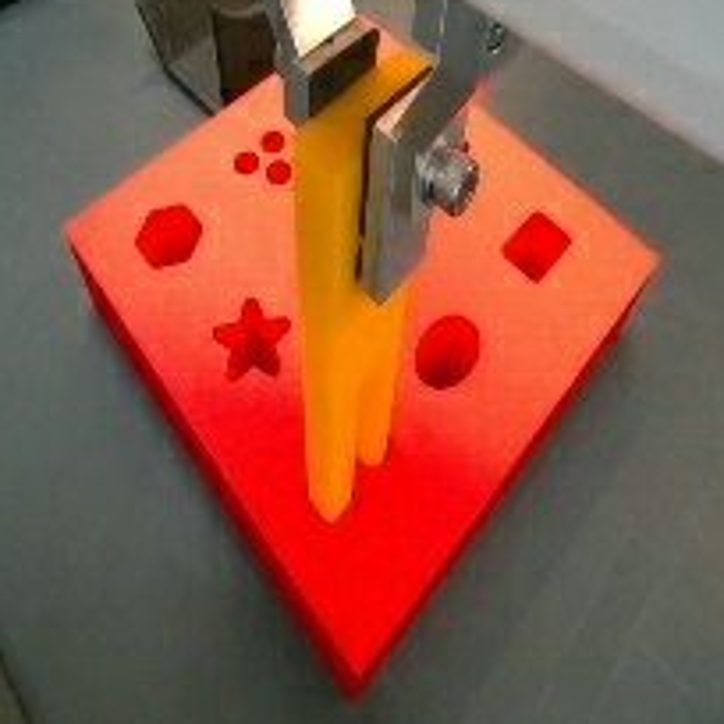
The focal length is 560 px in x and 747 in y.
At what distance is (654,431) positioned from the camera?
31.9 cm

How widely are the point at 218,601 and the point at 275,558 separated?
4.9 centimetres

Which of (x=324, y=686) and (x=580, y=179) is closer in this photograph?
(x=324, y=686)

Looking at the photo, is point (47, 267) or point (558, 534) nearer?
point (558, 534)

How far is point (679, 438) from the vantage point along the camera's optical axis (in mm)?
318

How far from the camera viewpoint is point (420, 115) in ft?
0.35

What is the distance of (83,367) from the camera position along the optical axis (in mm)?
312

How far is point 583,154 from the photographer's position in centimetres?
40.9

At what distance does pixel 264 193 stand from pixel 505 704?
8.94 inches

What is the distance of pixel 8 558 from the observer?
0.27m

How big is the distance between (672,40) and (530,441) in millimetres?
211

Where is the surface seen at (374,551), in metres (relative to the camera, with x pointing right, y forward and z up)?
(0.005, 0.230, -0.058)

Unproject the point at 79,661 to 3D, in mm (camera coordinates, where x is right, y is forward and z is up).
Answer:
(-131, 249, -104)

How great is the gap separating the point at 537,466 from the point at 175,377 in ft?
0.63

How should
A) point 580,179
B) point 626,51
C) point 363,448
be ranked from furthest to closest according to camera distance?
point 580,179
point 363,448
point 626,51

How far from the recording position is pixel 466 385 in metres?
0.27

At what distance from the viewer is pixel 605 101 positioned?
0.43 meters

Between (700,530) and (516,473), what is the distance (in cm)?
10.0

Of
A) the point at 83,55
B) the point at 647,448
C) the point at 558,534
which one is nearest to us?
the point at 558,534

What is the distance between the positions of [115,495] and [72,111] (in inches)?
9.59

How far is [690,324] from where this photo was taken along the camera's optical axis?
0.35 m

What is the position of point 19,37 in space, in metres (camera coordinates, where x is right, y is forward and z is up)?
(-0.284, 0.435, 0.202)

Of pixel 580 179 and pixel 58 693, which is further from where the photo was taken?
pixel 580 179
